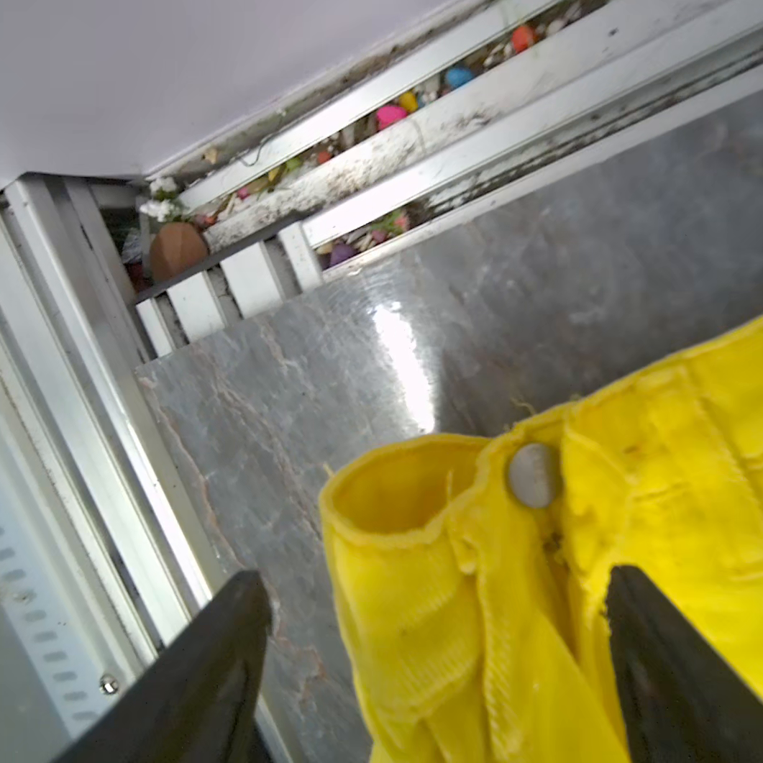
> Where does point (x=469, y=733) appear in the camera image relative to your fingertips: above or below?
below
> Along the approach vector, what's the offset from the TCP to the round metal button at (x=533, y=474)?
39 millimetres
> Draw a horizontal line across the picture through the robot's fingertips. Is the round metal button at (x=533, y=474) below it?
no
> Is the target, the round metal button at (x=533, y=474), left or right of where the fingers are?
right
